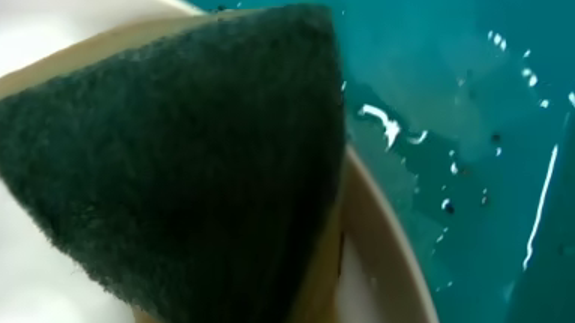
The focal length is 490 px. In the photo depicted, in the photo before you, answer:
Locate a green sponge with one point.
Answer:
(182, 170)

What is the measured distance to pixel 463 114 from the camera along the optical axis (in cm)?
11.1

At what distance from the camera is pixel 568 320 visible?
0.11m

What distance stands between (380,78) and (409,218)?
3.1 centimetres

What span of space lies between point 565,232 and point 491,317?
24 mm

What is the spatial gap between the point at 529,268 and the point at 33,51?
0.370ft

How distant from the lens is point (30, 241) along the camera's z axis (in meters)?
0.10

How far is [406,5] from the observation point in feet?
0.37

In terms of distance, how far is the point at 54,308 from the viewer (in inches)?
3.94

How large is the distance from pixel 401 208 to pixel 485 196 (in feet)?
0.06

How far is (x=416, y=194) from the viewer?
0.11 m

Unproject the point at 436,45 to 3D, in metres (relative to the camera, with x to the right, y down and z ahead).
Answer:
(0.032, -0.025, 0.112)

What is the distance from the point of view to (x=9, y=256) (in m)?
0.10

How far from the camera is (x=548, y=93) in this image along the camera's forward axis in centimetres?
11.1

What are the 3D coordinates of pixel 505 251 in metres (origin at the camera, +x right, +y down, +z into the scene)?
(0.046, 0.019, 0.108)
